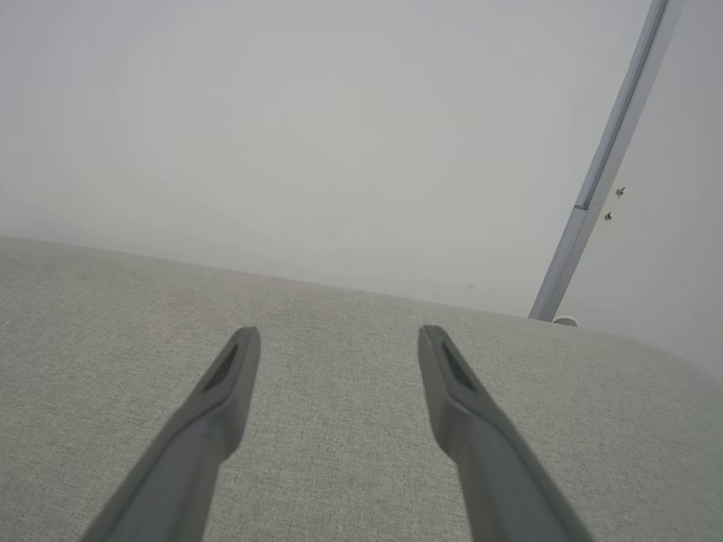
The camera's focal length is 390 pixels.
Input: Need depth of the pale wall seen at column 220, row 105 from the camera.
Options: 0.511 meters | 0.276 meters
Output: 0.511 meters
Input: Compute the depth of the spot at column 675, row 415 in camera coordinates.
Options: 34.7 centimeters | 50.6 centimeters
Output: 34.7 centimeters
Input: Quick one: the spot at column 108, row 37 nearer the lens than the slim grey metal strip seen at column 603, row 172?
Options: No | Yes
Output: Yes
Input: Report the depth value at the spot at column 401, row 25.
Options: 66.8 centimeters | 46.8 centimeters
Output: 46.8 centimeters
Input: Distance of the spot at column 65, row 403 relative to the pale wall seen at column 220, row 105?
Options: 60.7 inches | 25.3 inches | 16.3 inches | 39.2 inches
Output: 16.3 inches
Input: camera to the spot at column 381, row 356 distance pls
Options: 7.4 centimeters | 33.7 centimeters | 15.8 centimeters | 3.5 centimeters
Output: 33.7 centimeters
